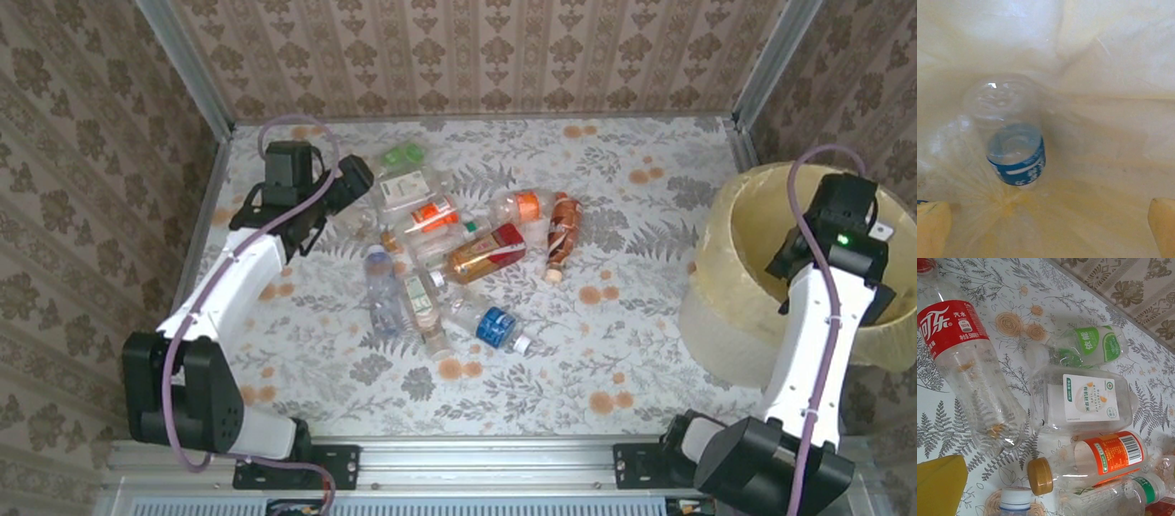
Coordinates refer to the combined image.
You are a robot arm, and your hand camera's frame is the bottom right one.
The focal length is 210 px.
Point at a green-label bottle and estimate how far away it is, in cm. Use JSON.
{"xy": [1091, 347], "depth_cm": 29.4}
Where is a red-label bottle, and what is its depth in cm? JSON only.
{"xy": [951, 360], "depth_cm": 20.5}
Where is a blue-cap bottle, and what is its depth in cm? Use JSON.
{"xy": [1015, 499], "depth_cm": 21.0}
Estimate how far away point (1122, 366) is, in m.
0.397
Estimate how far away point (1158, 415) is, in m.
0.414
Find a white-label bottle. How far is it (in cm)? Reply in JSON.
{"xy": [1080, 400], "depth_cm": 26.9}
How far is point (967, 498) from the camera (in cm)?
22.6
